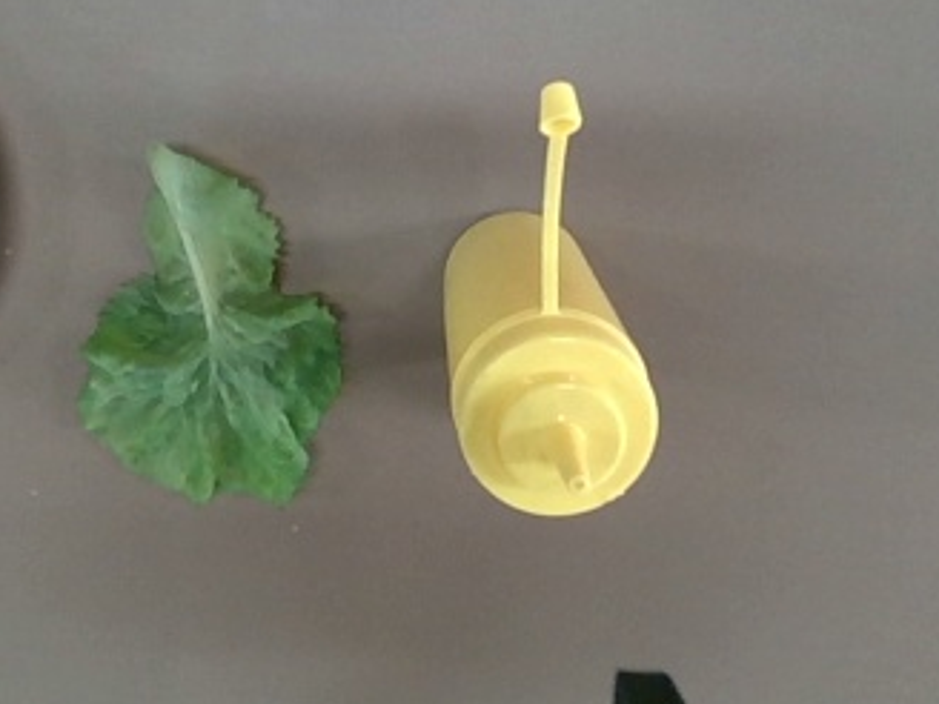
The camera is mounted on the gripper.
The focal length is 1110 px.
Working right-to-left across the frame, which of the yellow squeeze bottle at pixel 551,362 and the lettuce leaf gets handled last, the lettuce leaf or the yellow squeeze bottle at pixel 551,362?
the lettuce leaf
In which direction, leftward or rightward from the camera, would a sideways sweep of the lettuce leaf bring it into contact with the yellow squeeze bottle at pixel 551,362?
rightward
Someone ordered these by distance from the lens, farthest first: the yellow squeeze bottle at pixel 551,362, then the lettuce leaf. Is that correct or wrong?
wrong
